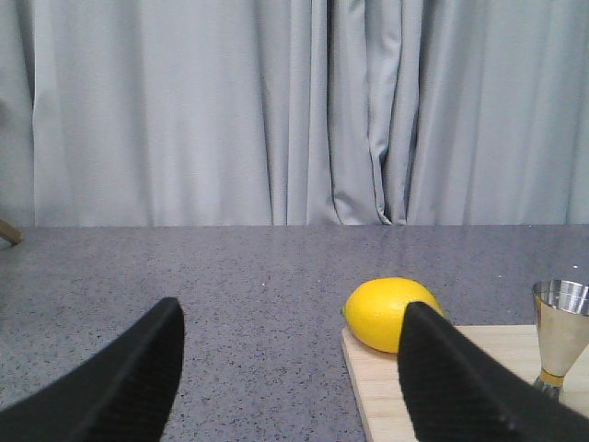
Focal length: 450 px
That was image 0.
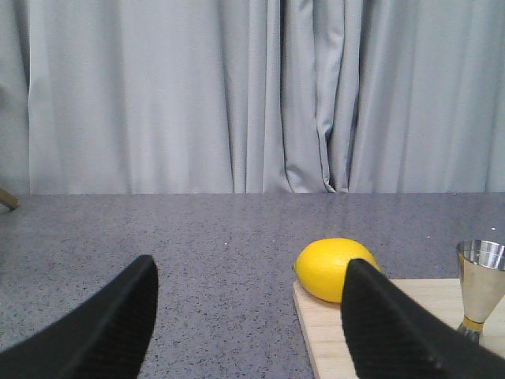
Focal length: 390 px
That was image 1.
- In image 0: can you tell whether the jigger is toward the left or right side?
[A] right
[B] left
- A
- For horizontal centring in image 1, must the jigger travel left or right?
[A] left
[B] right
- A
